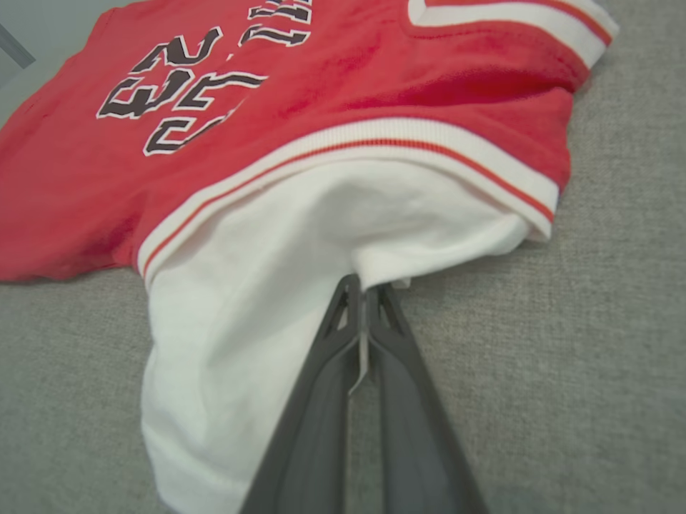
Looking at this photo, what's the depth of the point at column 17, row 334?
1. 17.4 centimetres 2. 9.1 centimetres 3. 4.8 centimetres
1

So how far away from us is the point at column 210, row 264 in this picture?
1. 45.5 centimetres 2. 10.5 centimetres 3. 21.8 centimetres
2

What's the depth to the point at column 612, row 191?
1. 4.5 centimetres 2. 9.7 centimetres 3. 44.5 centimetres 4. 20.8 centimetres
2

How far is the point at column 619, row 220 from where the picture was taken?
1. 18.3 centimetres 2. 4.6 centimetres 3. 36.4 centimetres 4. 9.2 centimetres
4

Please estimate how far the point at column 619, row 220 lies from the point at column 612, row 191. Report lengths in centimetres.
1.0 centimetres

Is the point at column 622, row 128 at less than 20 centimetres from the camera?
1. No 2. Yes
2

